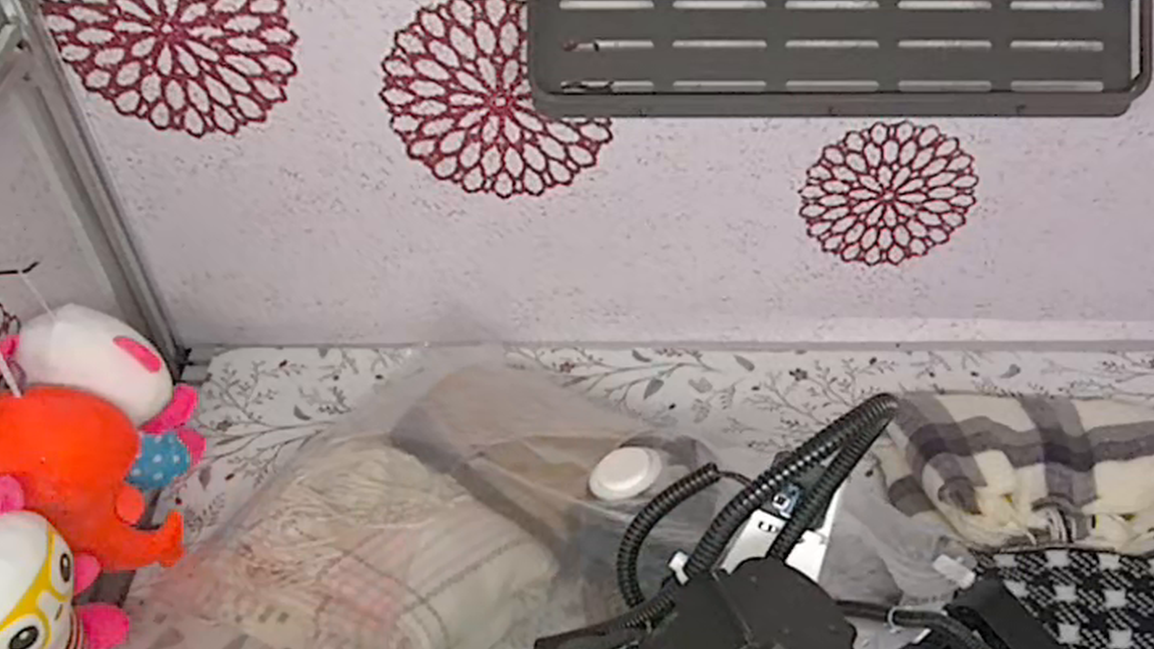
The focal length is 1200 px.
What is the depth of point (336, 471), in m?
1.022
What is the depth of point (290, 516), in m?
1.005
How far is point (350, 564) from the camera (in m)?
0.962
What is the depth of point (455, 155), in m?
1.101
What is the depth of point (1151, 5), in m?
0.920
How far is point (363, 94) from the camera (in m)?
1.056
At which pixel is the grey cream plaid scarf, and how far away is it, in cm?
(1080, 472), 106.7 cm
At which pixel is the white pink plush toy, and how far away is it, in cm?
(68, 347), 96.1 cm
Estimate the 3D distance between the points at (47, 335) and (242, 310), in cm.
29.7
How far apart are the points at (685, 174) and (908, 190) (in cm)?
21.3
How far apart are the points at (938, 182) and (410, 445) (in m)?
0.550
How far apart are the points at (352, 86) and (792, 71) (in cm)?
38.7
